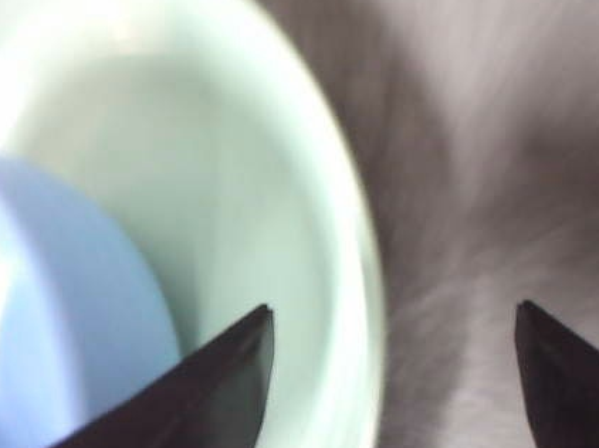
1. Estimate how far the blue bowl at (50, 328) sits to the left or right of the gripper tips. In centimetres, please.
left: 6.8 centimetres
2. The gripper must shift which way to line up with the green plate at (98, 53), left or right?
left
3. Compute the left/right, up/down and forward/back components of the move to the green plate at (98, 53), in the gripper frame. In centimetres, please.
left: 9.3 centimetres, up: 3.3 centimetres and forward: 9.9 centimetres
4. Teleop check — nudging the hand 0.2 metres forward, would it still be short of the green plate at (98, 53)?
no
